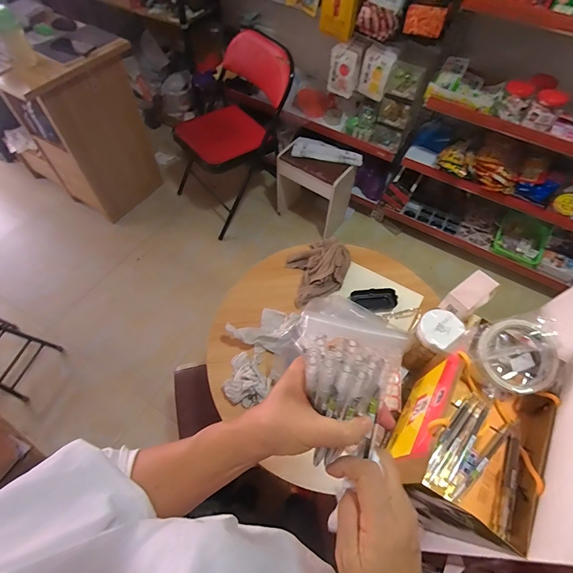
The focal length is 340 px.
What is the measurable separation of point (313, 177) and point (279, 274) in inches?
31.20

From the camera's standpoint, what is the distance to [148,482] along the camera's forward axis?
1.028 feet

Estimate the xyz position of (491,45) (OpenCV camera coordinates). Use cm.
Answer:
(79.6, -93.8, 132.8)

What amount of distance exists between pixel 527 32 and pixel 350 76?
653mm

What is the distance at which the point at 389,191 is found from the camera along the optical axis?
1651 mm

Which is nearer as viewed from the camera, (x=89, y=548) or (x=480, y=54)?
(x=89, y=548)

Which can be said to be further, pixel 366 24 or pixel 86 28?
pixel 86 28

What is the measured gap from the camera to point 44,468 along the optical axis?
29.2cm

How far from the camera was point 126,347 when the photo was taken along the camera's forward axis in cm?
134.7

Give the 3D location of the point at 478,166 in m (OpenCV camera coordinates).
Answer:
(0.772, -0.481, 1.374)

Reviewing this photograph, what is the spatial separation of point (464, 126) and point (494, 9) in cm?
60.0

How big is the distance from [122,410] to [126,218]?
937 millimetres

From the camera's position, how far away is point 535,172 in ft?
4.51

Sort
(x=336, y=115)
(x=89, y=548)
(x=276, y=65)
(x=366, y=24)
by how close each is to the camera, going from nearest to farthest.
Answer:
(x=89, y=548) → (x=366, y=24) → (x=276, y=65) → (x=336, y=115)

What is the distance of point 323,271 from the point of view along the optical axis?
0.83 meters

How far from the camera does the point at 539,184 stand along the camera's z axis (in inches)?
52.82

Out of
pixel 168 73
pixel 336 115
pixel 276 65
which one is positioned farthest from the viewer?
pixel 168 73

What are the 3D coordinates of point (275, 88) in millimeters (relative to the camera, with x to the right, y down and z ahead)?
(-46, -833, 1433)

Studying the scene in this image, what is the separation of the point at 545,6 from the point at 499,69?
0.39 meters

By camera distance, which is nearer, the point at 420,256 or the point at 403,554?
the point at 403,554

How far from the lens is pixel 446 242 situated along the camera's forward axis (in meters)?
1.66

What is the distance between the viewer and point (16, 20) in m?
1.30

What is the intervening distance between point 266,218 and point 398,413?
4.388 ft
